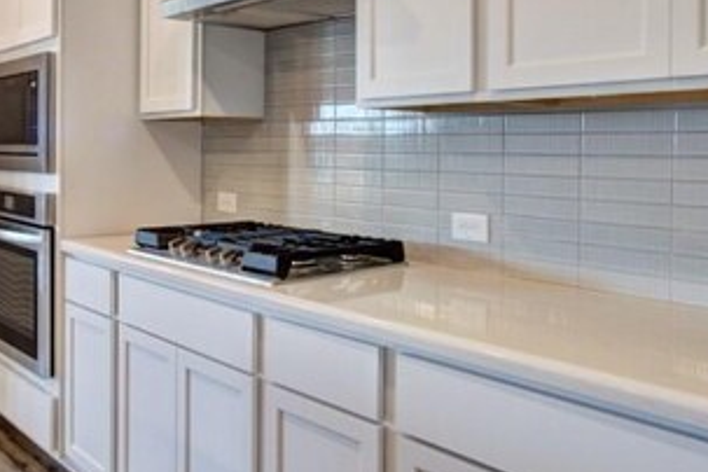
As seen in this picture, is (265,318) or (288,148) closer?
(265,318)

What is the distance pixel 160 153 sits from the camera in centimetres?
287

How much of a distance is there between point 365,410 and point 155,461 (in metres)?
0.95

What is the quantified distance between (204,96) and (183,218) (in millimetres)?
636

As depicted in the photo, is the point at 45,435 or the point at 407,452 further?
the point at 45,435

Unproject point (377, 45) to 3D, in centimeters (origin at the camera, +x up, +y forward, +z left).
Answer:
(50, 184, -6)

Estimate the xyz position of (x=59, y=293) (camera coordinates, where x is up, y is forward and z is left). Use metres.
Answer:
(-0.21, 2.58, 1.09)

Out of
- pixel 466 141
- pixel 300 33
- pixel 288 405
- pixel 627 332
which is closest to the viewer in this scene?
pixel 627 332

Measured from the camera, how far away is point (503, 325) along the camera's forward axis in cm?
145

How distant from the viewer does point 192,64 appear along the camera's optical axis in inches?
99.1

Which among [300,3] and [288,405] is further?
[300,3]

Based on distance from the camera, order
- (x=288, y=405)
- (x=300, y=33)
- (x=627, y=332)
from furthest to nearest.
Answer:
(x=300, y=33), (x=288, y=405), (x=627, y=332)

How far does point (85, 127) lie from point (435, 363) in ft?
5.93

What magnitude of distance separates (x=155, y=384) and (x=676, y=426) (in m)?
1.49

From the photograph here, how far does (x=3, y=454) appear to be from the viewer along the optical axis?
2852mm

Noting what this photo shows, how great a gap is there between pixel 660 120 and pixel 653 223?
0.24 metres

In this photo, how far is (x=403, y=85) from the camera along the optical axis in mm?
1798

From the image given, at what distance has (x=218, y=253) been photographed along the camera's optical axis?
2.02 metres

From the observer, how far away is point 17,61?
2.73 meters

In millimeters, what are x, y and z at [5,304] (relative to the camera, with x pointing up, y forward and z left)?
(-283, 2878, 1445)

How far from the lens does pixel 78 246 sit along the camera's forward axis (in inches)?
96.7

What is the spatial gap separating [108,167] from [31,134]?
32 cm

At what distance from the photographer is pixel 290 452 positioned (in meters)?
1.72
